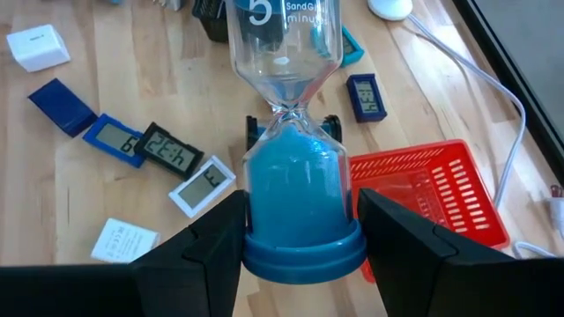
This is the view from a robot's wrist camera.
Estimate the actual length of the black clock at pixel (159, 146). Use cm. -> 6.1 centimeters
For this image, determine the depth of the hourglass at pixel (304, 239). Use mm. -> 82 millimeters
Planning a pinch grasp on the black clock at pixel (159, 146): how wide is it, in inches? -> 1.2 inches
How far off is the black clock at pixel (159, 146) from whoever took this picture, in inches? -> 11.4 inches
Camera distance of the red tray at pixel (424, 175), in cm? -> 34.1 centimeters
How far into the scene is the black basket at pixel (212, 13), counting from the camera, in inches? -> 13.0 inches
